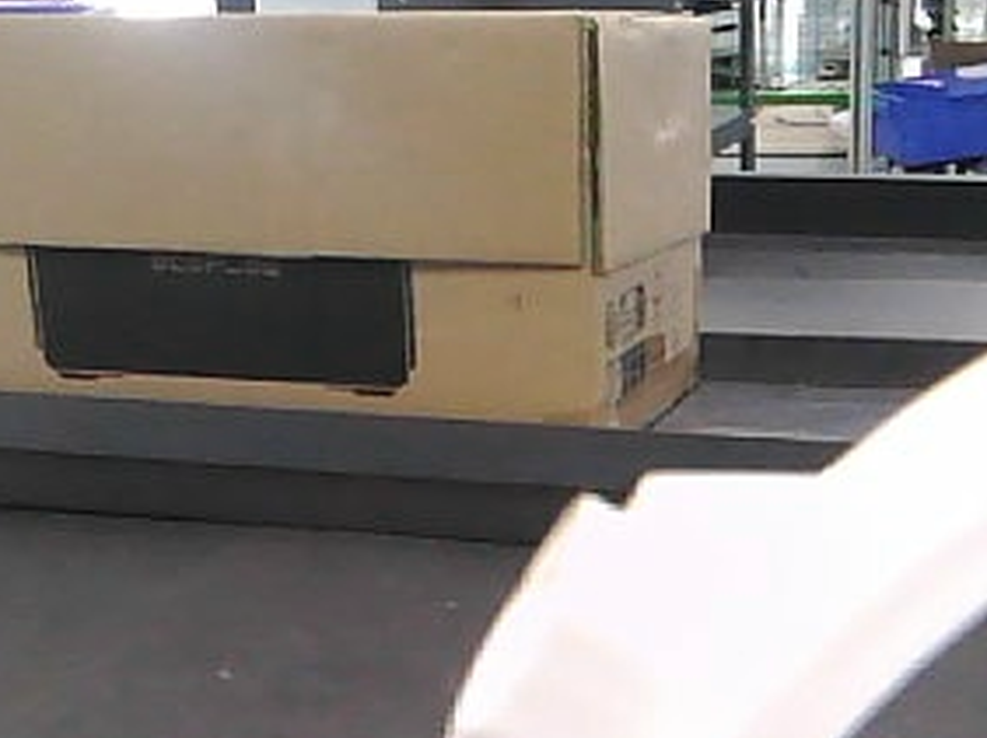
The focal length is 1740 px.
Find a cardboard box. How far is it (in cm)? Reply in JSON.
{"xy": [565, 344], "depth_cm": 95.1}
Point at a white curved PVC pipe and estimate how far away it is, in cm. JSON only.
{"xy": [694, 641], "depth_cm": 9.2}
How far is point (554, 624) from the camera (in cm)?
9.4
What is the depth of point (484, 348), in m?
0.965
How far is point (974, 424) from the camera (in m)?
0.096
